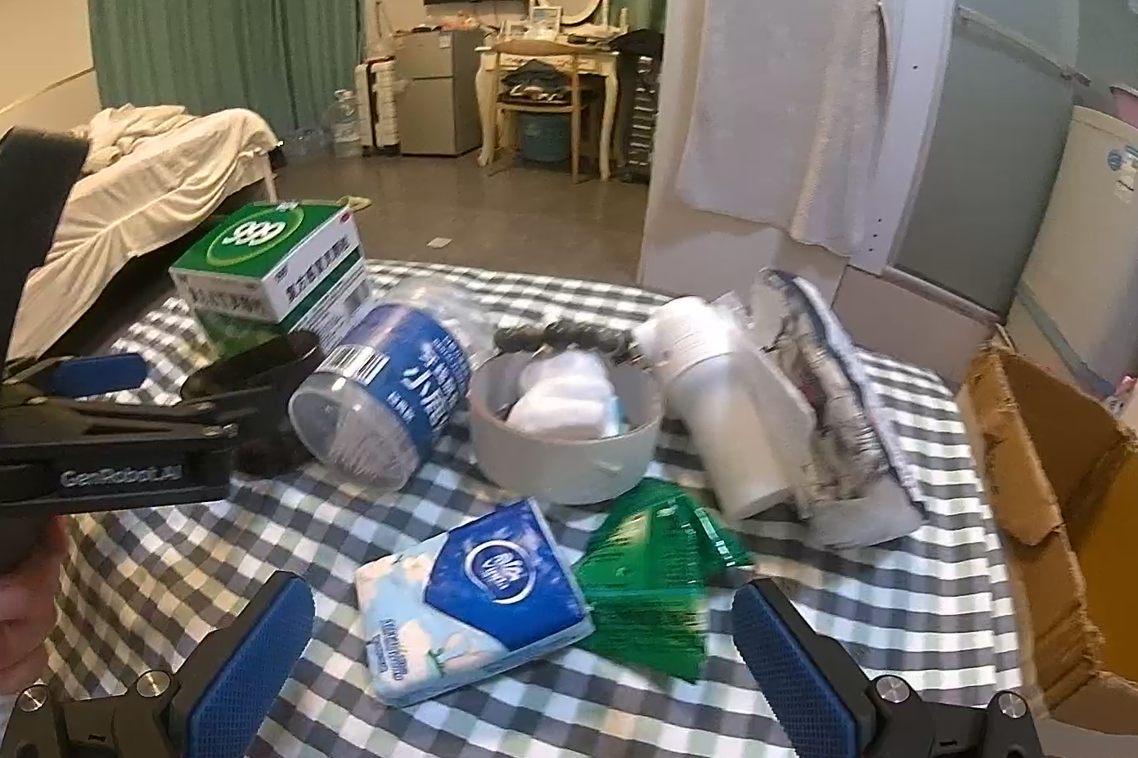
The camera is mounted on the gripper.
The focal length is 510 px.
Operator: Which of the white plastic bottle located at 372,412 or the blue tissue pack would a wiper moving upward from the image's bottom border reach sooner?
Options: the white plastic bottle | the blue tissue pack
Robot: the blue tissue pack
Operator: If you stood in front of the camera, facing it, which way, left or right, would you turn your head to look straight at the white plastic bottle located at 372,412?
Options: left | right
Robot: right
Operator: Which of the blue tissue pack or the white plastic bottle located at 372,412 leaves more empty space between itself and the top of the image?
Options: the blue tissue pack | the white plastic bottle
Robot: the blue tissue pack
